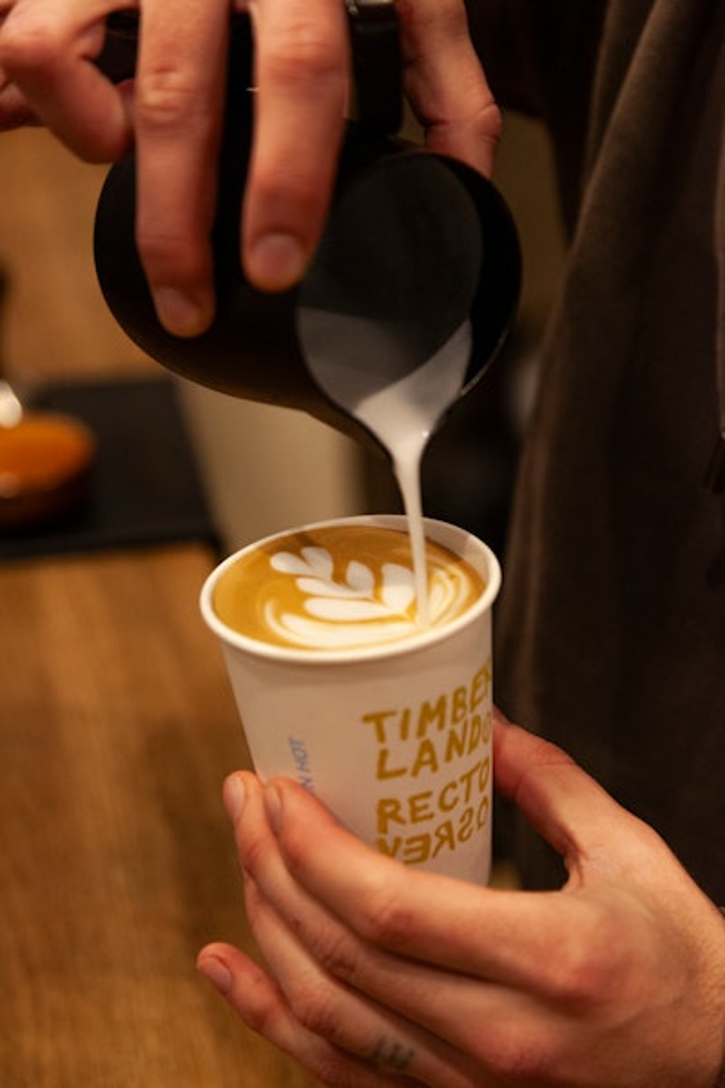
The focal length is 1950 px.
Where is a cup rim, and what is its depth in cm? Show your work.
Location: (363, 651)
Endpoints: (207, 622), (497, 568)
Span in pixels = √((497 − 207)² + (622 − 568)²) = 295 px
True span ≈ 7.8 cm
Distance from the camera = focal length × true span ÷ span in pixels = 1950 × 7.8 ÷ 295 = 51.6 cm
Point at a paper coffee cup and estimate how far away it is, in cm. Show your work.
Location: (379, 718)
Endpoints: (252, 544), (488, 874)
Span in pixels = √((488 − 252)² + (874 − 544)²) = 406 px
True span ≈ 10.7 cm
Distance from the camera = focal length × true span ÷ span in pixels = 1950 × 10.7 ÷ 406 = 51.4 cm
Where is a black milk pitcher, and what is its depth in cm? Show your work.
Location: (359, 265)
Endpoints: (95, 243), (519, 258)
Span in pixels = √((519 − 95)² + (258 − 243)²) = 424 px
True span ≈ 11.6 cm
Distance from the camera = focal length × true span ÷ span in pixels = 1950 × 11.6 ÷ 424 = 53.3 cm
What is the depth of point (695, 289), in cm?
64.8
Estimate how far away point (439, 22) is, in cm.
56.3
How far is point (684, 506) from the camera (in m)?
0.66
